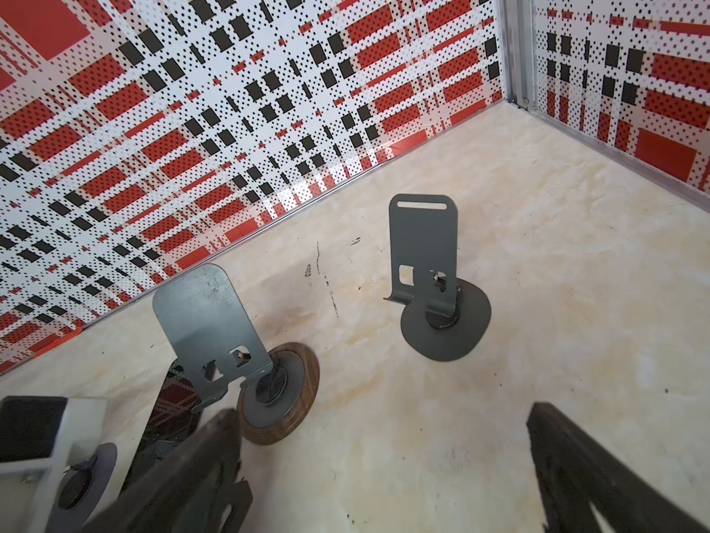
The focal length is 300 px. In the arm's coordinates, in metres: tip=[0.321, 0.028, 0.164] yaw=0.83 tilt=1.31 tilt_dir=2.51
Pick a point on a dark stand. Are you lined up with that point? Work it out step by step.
Dark stand: at (425, 230)
Where the gripper would land if lowered vertically: (476, 513)
Error right in the picture ≈ 0.016 m (measured parallel to the ground, though from here the point appears left of the landing spot)
Error up in the picture ≈ 0.142 m
Picture right, in the arm's axes = (cos(yaw), sin(yaw)) = (cos(0.83), sin(0.83)) = (0.675, 0.738)
Picture up, in the arm's axes = (-sin(yaw), cos(yaw)) = (-0.738, 0.675)
Move = error right × picture right + error up × picture up = 0.016 × (0.675, 0.738) + 0.142 × (-0.738, 0.675) = (-0.094, 0.108) m
Target = tip + move = (0.321, 0.028) + (-0.094, 0.108) = (0.227, 0.136) m
Length of the move = √((-0.094)² + 0.108²) = 0.143 m
Lined up (within 0.02 m)? 0.143 ≥ 0.02, so no
